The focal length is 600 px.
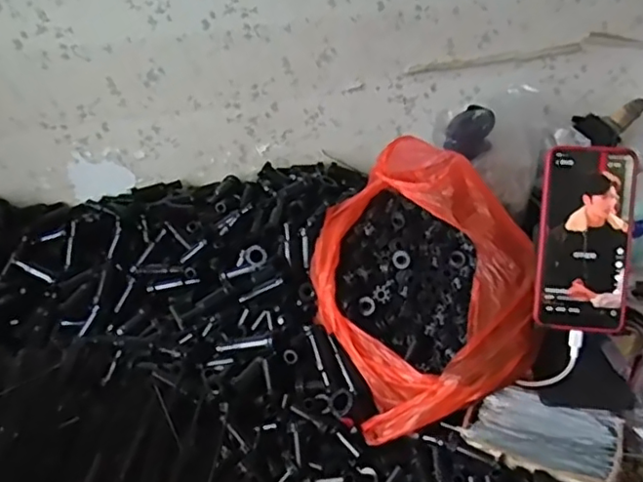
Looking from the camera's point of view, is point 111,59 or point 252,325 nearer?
point 252,325

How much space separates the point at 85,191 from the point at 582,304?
0.641 metres

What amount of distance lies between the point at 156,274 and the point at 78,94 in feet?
0.844

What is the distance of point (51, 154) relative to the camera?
0.795 m

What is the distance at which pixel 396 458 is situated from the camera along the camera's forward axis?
20.74 inches

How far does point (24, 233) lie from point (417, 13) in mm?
580

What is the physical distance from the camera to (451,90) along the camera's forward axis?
853 millimetres

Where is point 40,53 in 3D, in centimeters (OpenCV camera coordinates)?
(-34.1, -22.8, 73.4)

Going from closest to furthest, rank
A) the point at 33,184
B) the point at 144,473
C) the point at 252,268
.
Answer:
the point at 144,473, the point at 252,268, the point at 33,184

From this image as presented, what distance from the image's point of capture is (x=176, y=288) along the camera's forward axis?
0.710 meters

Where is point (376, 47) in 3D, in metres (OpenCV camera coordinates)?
(0.073, -0.257, 0.799)

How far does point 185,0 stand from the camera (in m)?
0.732

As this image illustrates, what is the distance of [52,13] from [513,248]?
0.593m

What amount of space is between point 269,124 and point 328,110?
0.276 feet

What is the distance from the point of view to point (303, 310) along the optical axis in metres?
0.631

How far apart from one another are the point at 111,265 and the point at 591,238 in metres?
0.544

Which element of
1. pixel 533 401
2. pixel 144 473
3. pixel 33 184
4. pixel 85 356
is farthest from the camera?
pixel 33 184

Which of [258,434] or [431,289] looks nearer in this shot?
[258,434]

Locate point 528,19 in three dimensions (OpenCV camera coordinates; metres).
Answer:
(0.287, -0.307, 0.831)

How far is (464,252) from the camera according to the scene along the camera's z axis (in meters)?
0.630

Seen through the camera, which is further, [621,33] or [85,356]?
[621,33]

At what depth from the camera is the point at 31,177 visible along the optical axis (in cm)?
80.3

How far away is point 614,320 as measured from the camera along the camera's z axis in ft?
1.775
